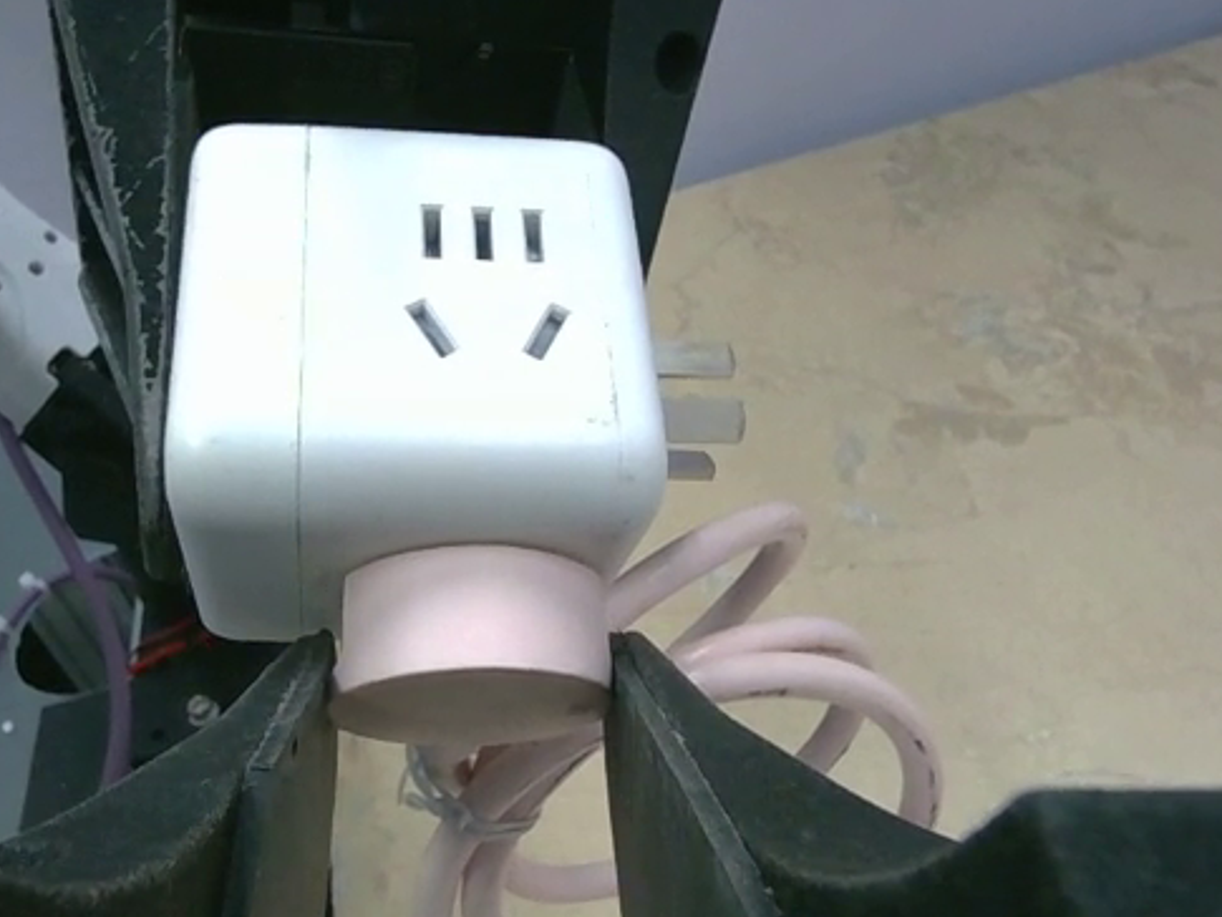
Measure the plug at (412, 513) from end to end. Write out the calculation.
Actual size ≈ 7.6 cm
Edges: (400, 735), (434, 134)
Apparent size = √((434 - 400)² + (735 - 134)²) = 602 px
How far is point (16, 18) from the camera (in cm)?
64.2
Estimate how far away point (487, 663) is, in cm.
12.1
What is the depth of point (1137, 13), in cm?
74.0
